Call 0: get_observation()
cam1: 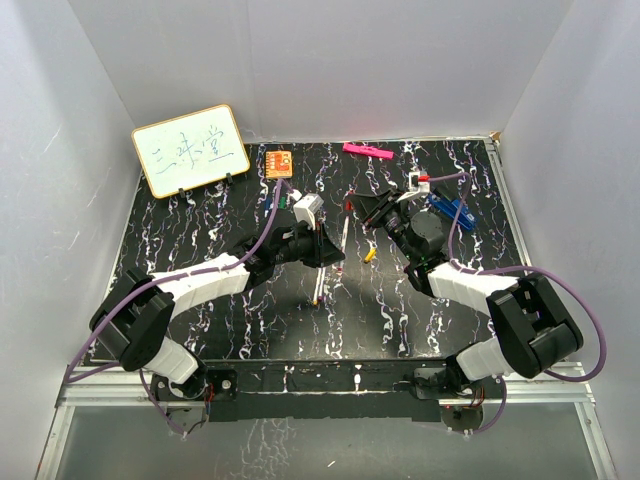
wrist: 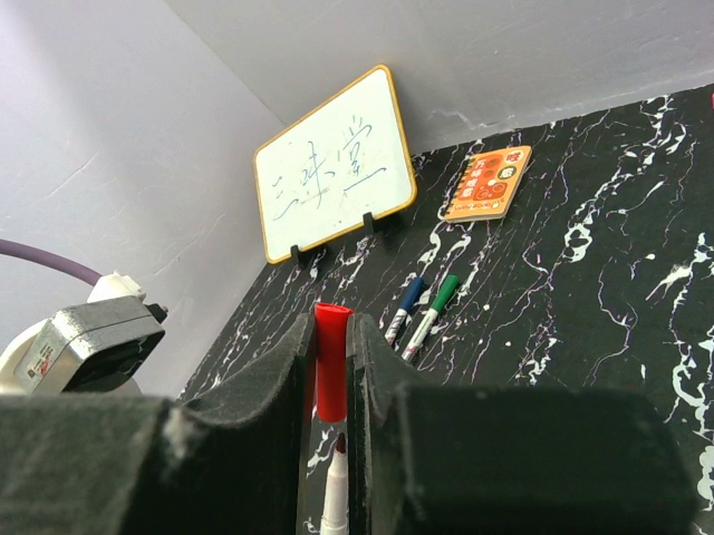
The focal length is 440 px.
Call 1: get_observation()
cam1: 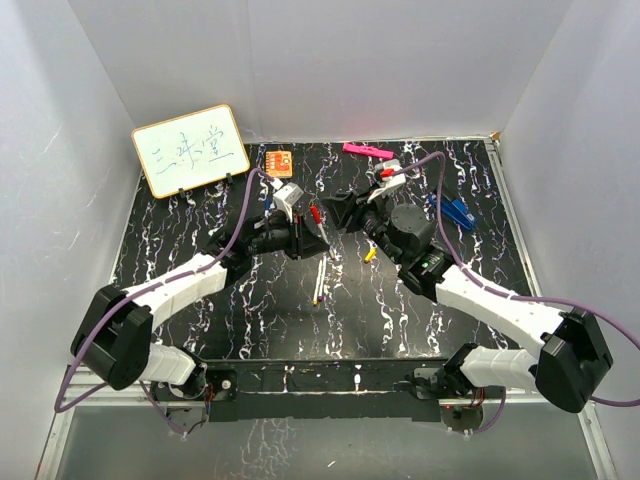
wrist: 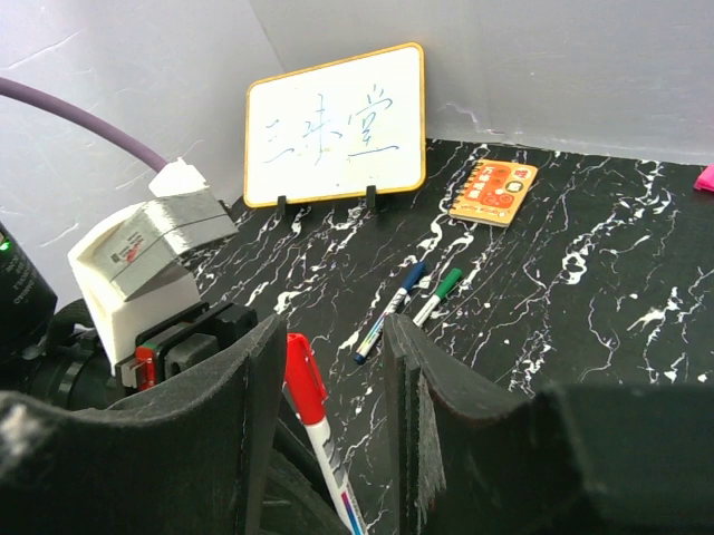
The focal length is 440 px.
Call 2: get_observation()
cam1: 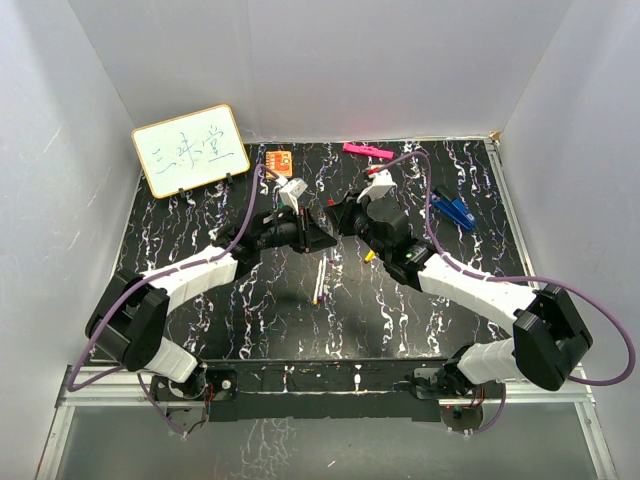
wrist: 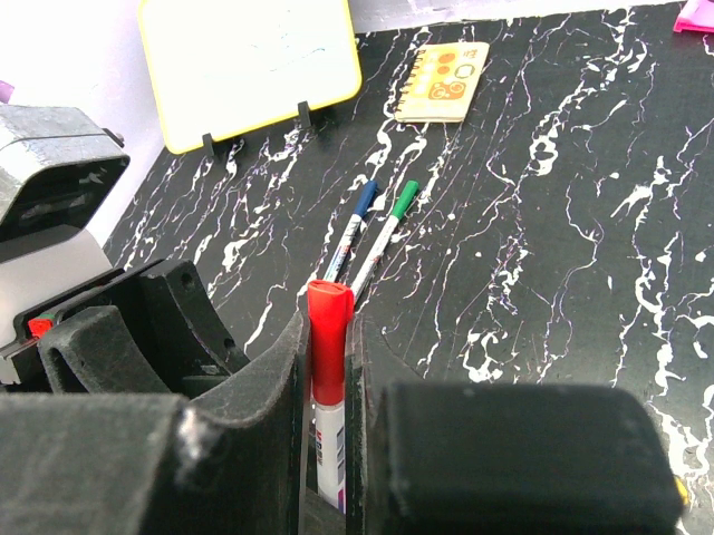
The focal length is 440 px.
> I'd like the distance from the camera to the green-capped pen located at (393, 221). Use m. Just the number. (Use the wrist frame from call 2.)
0.421
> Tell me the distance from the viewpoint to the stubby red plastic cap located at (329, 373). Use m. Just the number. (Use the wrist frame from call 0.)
0.141
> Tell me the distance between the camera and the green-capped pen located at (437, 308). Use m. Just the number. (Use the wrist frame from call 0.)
0.436
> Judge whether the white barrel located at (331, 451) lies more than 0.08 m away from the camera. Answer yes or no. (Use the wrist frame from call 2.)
yes
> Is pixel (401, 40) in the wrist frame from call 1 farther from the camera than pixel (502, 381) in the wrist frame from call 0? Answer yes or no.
yes
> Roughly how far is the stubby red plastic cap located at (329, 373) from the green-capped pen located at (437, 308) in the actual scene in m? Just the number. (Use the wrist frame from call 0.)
0.308
